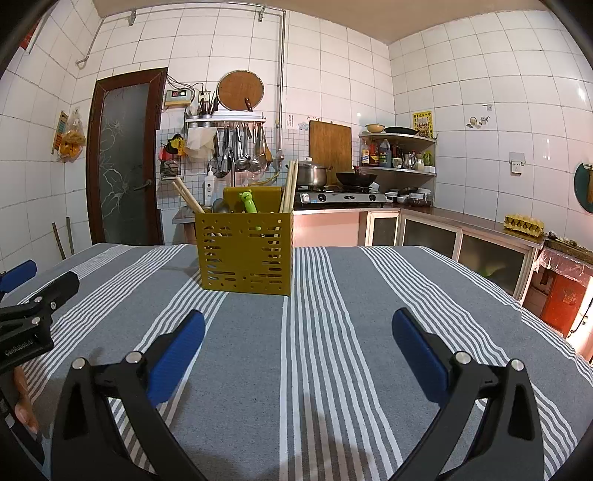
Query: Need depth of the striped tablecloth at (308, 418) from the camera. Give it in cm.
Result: about 14.3 centimeters
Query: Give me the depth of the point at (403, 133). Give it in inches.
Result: about 67.5 inches
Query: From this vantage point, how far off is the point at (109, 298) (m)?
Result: about 0.279 meters
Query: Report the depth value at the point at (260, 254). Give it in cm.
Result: about 33.8 centimeters
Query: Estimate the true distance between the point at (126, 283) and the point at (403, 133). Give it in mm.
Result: about 2158 millimeters
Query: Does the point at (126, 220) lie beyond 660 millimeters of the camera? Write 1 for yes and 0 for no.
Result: 1
